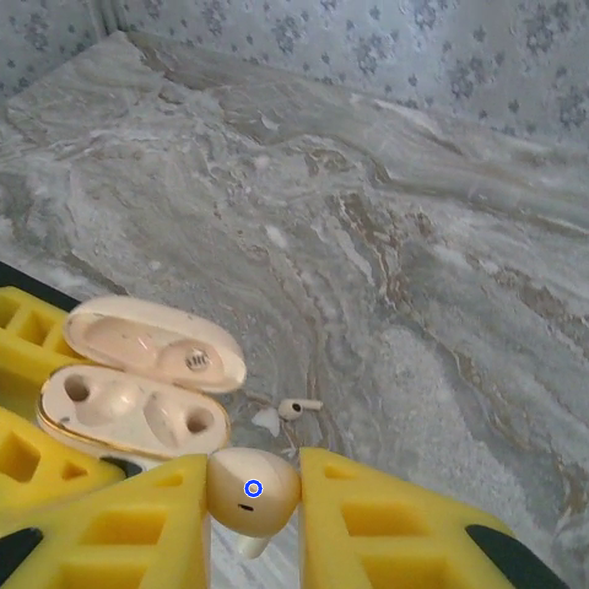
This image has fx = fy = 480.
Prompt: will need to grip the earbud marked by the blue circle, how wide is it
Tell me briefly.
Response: roughly 0.7 inches

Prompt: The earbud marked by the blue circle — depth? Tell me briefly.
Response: That's 3.2 inches.

